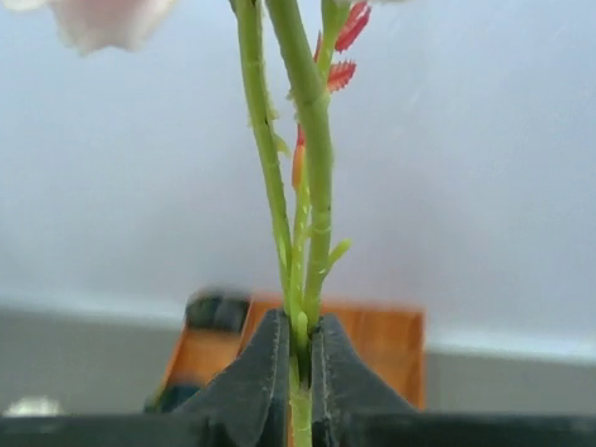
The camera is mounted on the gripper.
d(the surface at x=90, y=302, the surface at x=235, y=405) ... 0.886 meters.
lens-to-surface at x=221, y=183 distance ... 0.713 meters.
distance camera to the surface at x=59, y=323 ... 0.884 meters.
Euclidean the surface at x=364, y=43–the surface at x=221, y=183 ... 0.256 meters.
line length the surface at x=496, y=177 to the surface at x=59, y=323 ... 0.701 meters.
